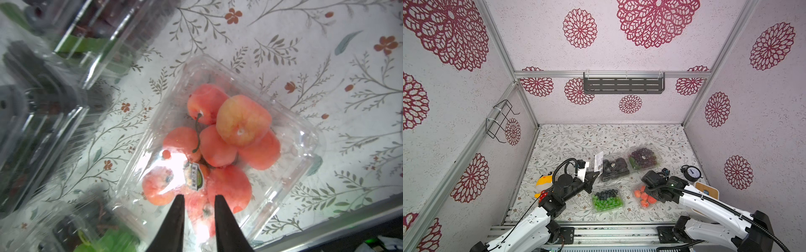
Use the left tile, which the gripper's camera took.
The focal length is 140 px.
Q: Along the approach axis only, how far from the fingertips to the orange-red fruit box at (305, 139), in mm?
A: Roughly 81 millimetres
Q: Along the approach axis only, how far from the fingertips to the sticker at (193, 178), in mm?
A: Roughly 42 millimetres
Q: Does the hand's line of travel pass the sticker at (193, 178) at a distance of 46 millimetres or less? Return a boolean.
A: True
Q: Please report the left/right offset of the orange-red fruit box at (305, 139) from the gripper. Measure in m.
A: Right: 0.12 metres
